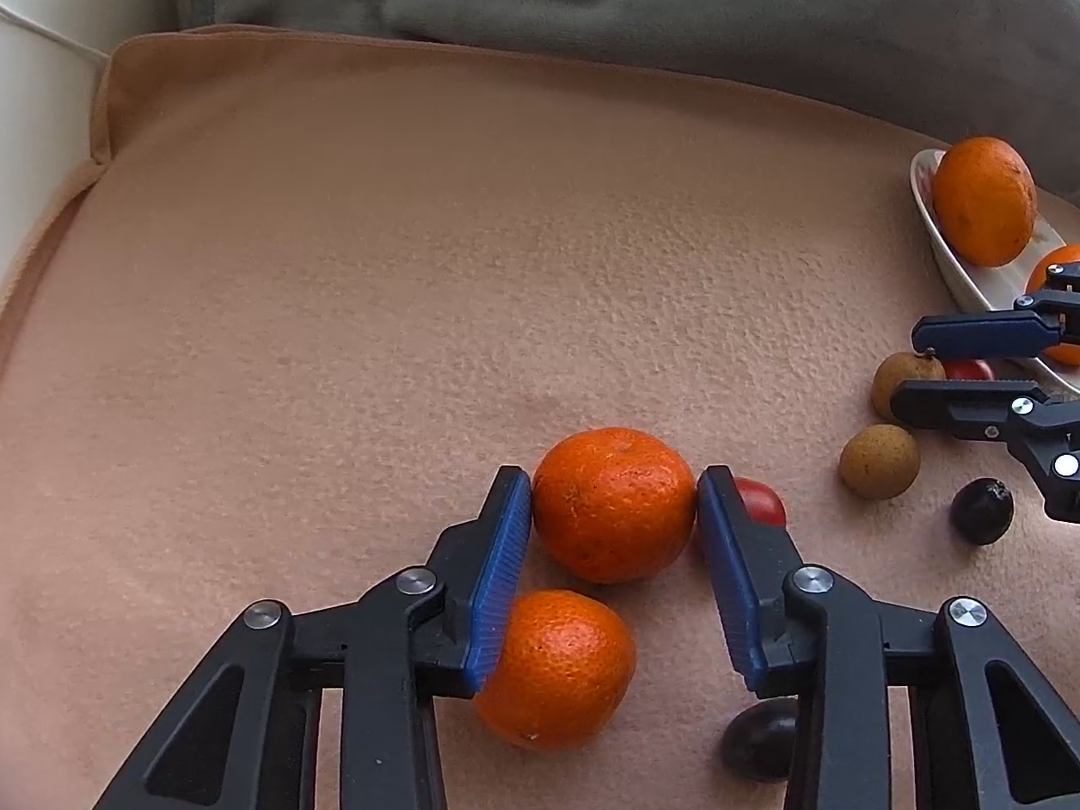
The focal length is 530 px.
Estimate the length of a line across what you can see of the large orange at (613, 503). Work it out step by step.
Real size ~ 3.7 cm
Opposite edges: (608, 428), (620, 581)
Size in pixels = sqrt((620 - 608)**2 + (581 - 428)**2) = 153 px
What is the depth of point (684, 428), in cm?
15.7
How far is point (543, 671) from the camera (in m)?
0.082
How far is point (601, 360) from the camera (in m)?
0.163
